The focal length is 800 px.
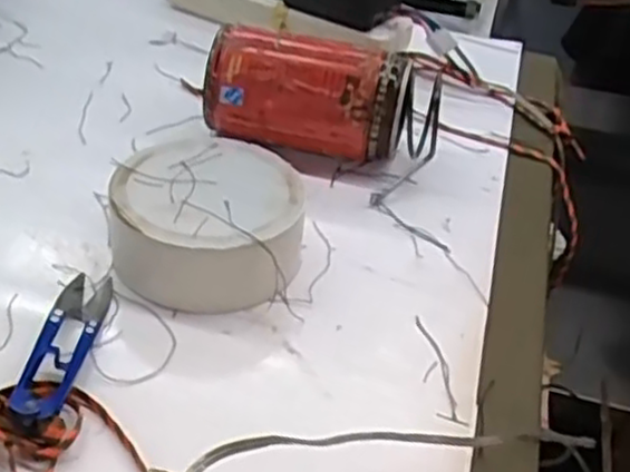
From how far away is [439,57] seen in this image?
1.898 ft

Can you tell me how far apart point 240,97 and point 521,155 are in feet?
0.604

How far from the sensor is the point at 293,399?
0.325 metres

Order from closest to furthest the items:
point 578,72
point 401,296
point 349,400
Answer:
point 349,400 → point 401,296 → point 578,72

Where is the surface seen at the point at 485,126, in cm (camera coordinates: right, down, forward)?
(11.3, -7.3, 53.7)

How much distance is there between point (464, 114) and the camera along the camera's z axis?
0.552 m

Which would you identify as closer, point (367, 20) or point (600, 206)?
point (367, 20)

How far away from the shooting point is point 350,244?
41.7 cm

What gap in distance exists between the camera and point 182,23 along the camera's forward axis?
62.1 cm

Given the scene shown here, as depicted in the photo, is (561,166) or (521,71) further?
(521,71)

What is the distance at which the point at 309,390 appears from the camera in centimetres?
33.1

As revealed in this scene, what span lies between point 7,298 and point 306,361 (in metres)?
0.138

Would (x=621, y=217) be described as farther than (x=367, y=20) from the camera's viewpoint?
Yes

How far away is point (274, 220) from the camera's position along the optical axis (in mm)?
361

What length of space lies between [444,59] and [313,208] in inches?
7.84

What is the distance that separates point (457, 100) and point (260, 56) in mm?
172

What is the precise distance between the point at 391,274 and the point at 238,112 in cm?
13.5

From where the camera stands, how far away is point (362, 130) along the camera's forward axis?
44.9 cm

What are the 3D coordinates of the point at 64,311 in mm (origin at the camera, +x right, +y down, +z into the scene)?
(-109, 33, 344)

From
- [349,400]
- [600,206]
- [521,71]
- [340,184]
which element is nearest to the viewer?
[349,400]

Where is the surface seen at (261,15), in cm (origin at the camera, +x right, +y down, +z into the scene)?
(-4.0, -16.6, 60.4)

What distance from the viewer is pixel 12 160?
0.448 meters

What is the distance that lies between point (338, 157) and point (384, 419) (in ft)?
0.619
